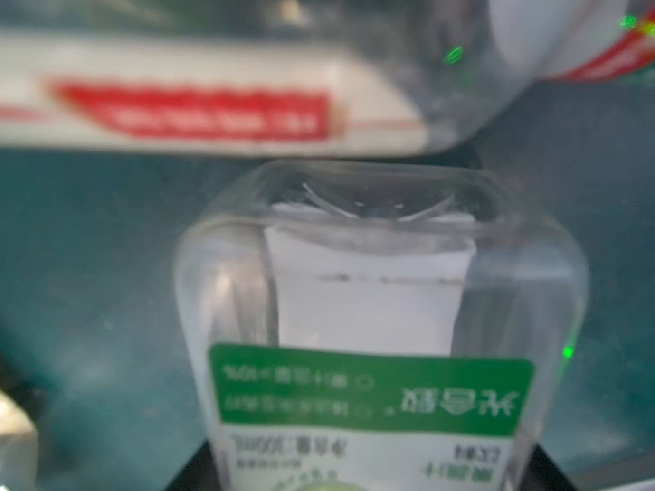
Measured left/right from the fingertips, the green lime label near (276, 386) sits 0.013 meters left.
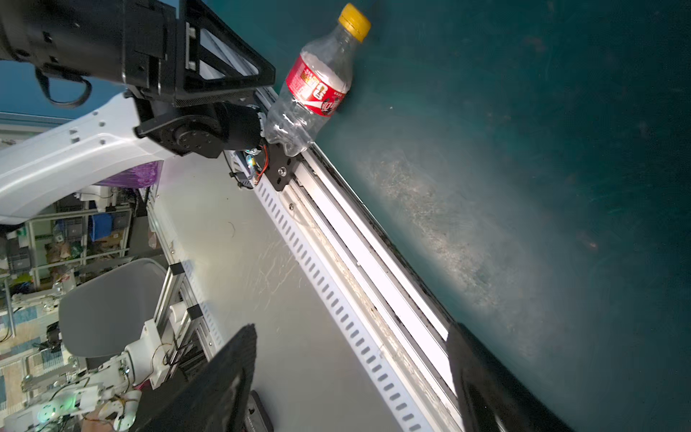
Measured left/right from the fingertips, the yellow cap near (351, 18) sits 0.008 meters right.
